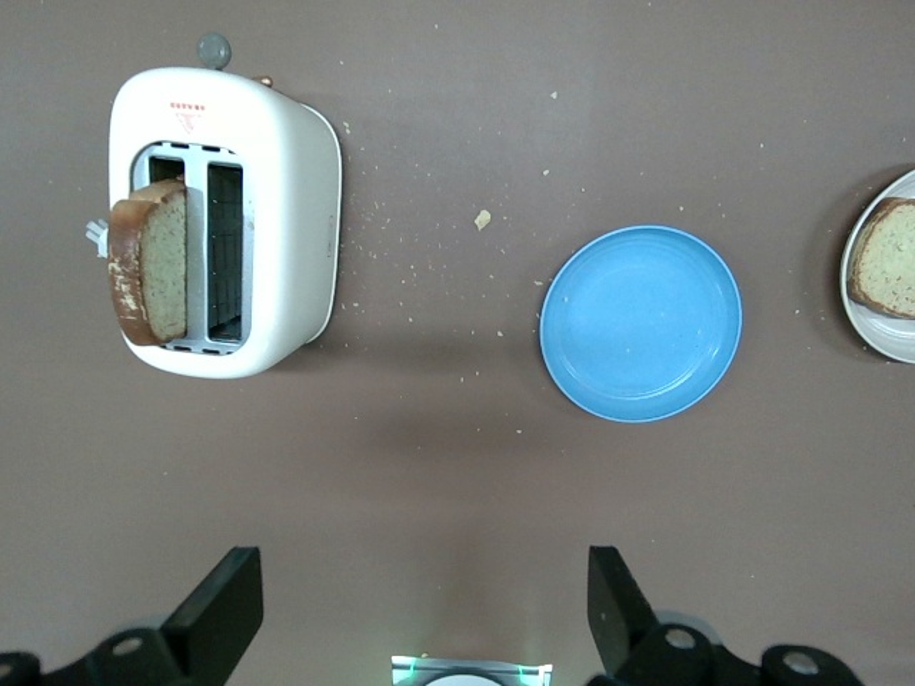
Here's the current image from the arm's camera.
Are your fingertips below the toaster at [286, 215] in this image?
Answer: Yes
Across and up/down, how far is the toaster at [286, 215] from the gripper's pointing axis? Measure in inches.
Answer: Left: 4.6 inches, up: 5.4 inches
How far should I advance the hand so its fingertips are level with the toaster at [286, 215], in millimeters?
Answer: About 250 millimeters
